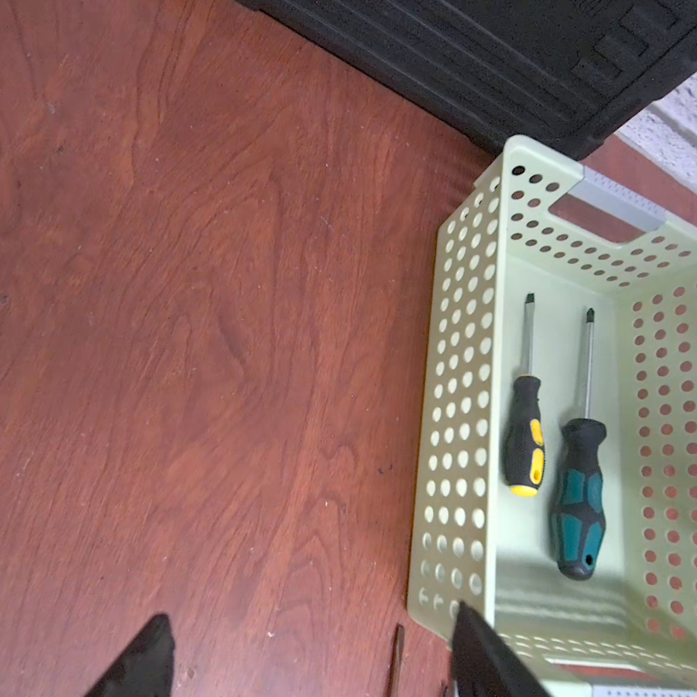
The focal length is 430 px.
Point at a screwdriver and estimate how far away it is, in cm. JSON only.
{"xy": [523, 457], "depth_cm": 29.6}
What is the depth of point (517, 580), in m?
0.299
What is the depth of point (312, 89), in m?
0.327
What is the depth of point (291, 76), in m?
0.323
